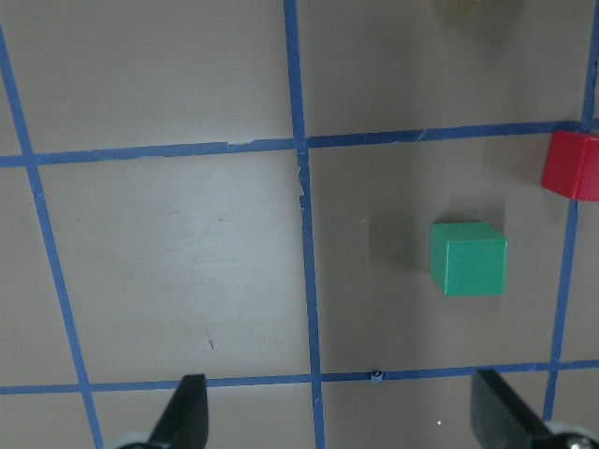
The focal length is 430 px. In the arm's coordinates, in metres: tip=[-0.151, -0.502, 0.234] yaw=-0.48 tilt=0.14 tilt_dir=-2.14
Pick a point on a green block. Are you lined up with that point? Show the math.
Green block: at (469, 252)
Going straight down, the gripper lands at: (320, 221)
Error right in the image ≈ 0.119 m
Error up in the image ≈ -0.015 m
Image right, in the arm's axes = (cos(yaw), sin(yaw)) = (cos(-0.48), sin(-0.48)) = (0.887, -0.462)
Image up, in the arm's axes = (-sin(yaw), cos(yaw)) = (0.462, 0.887)
Move = error right × image right + error up × image up = 0.119 × (0.887, -0.462) + (-0.015) × (0.462, 0.887) = (0.099, -0.068) m
Goal = tip + move = (-0.151, -0.502) + (0.099, -0.068) = (-0.052, -0.570) m
Distance to move = √(0.099² + (-0.068)²) = 0.120 m
Lined up (within 0.02 m)? 0.120 ≥ 0.02, so no
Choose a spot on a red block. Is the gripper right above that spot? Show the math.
Red block: at (571, 175)
Going straight down, the gripper lands at: (320, 221)
Error right in the image ≈ 0.197 m
Error up in the image ≈ 0.044 m
Image right, in the arm's axes = (cos(yaw), sin(yaw)) = (cos(-0.48), sin(-0.48)) = (0.887, -0.462)
Image up, in the arm's axes = (-sin(yaw), cos(yaw)) = (0.462, 0.887)
Move = error right × image right + error up × image up = 0.197 × (0.887, -0.462) + 0.044 × (0.462, 0.887) = (0.195, -0.052) m
Goal = tip + move = (-0.151, -0.502) + (0.195, -0.052) = (0.044, -0.554) m
Distance to move = √(0.195² + (-0.052)²) = 0.202 m
Lined up (within 0.02 m)? 0.202 ≥ 0.02, so no
